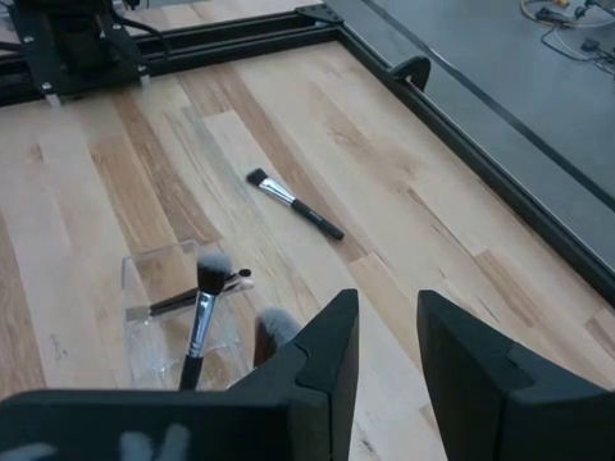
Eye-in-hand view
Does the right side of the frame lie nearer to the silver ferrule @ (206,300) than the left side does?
no
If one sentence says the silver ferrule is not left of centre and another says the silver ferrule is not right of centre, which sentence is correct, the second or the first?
the second
